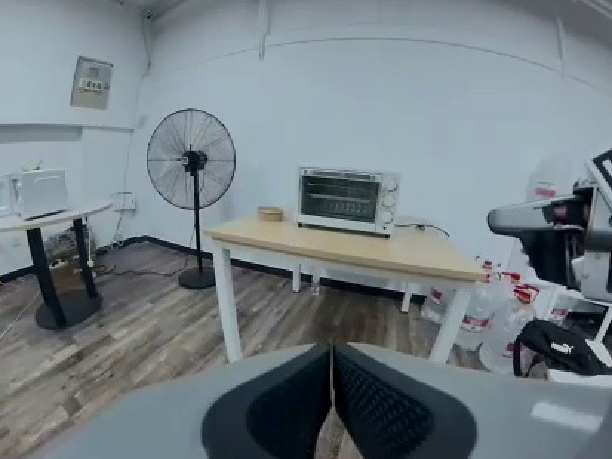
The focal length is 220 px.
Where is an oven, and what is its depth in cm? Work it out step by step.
Position in the image: (338, 199)
Opposite edges: (298, 196), (396, 205)
Span in the image = sqrt((396 - 298)^2 + (205 - 196)^2) = 98 px
True span ≈ 40.6 cm
Depth = focal length * true span / span in the image = 220 * 40.6 / 98 = 91.1 cm
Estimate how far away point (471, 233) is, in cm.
159.1
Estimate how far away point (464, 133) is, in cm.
144.8
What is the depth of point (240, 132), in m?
1.837
